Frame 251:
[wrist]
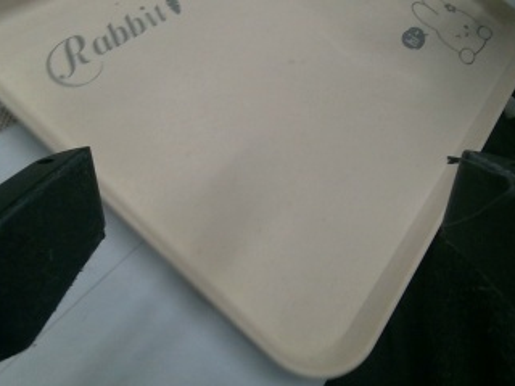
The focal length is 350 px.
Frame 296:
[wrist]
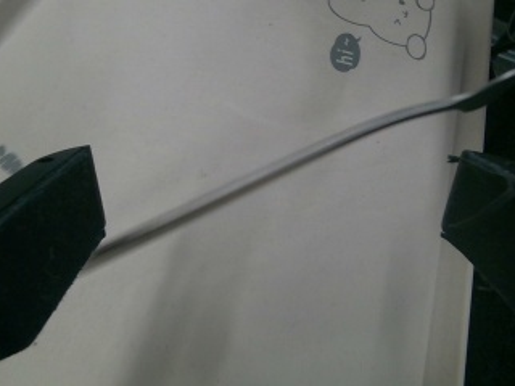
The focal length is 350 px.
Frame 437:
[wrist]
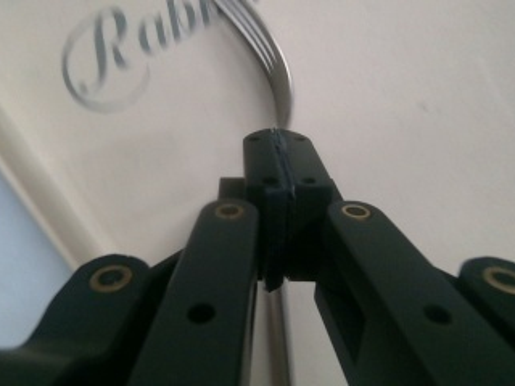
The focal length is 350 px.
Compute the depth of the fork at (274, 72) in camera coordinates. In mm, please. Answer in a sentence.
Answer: The image puts the fork at (274, 72) at a depth of 140 millimeters.
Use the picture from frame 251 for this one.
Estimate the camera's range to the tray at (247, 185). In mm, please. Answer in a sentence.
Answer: From the lens, the tray at (247, 185) is about 190 millimeters away.
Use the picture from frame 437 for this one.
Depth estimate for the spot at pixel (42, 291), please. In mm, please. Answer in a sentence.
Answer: The distance between the lens and the spot at pixel (42, 291) is 114 millimeters.
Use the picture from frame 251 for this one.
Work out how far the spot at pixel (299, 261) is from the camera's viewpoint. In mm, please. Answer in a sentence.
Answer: The camera is separated from the spot at pixel (299, 261) by 179 millimeters.
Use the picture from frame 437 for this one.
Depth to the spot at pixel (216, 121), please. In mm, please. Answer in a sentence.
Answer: Measured from the camera, the spot at pixel (216, 121) is 132 millimeters away.
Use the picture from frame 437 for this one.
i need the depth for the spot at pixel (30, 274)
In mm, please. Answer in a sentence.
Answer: The distance from the camera to the spot at pixel (30, 274) is 114 millimeters.
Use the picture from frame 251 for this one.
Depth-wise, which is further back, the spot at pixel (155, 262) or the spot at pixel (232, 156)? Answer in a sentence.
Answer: Given the spot at pixel (155, 262) and the spot at pixel (232, 156), the farther one from the lens is the spot at pixel (232, 156).
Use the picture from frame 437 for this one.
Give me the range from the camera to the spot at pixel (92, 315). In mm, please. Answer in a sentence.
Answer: In camera coordinates, the spot at pixel (92, 315) has a depth of 55 millimeters.
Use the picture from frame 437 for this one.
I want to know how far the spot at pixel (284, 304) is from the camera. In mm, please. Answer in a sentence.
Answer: Relative to the camera, the spot at pixel (284, 304) sits at a depth of 134 millimeters.
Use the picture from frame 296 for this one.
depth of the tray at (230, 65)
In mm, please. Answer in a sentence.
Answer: The estimated depth of the tray at (230, 65) from the camera is 198 millimeters.
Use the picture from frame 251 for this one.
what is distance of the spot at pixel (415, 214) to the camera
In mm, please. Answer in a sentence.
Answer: From where the picture was taken, the spot at pixel (415, 214) is about 211 millimeters away.
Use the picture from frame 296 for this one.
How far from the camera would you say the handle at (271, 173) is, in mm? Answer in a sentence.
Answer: The camera is separated from the handle at (271, 173) by 177 millimeters.
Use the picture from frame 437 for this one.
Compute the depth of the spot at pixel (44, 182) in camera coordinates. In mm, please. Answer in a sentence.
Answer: The spot at pixel (44, 182) has a depth from the camera of 113 millimeters.
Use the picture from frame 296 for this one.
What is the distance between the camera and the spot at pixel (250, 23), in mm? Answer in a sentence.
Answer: The image puts the spot at pixel (250, 23) at a depth of 212 millimeters.
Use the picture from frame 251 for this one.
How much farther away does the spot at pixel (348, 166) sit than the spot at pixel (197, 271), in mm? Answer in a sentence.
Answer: The depth of the spot at pixel (348, 166) exceeds that of the spot at pixel (197, 271) by 50 millimeters.
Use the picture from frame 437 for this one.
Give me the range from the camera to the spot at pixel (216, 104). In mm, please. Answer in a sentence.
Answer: The range from the camera to the spot at pixel (216, 104) is 132 millimeters.
